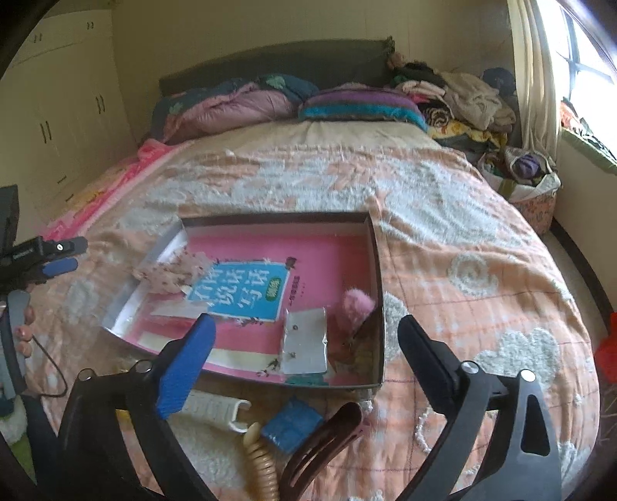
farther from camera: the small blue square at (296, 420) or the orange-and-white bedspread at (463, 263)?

The orange-and-white bedspread.

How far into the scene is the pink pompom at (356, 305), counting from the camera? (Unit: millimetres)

~192 mm.

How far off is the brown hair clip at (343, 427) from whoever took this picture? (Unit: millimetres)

~137 mm.

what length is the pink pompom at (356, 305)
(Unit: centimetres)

~3.6 cm.

